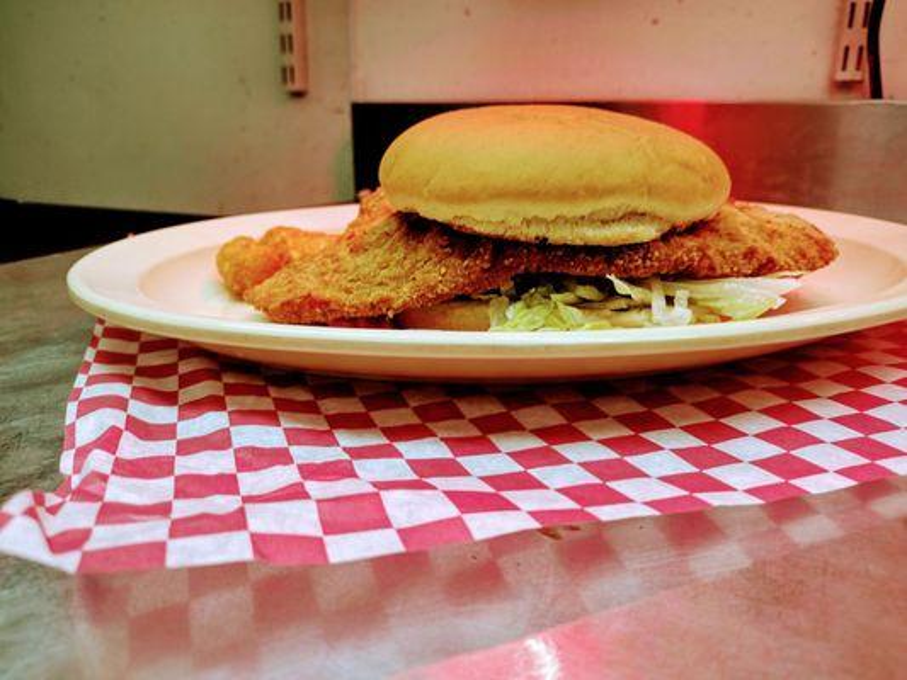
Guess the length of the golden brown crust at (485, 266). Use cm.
Approx. 17.9 centimetres.

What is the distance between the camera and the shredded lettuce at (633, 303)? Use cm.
Approx. 38.8 centimetres.

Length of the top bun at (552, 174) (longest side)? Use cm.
Approx. 10.3 centimetres.

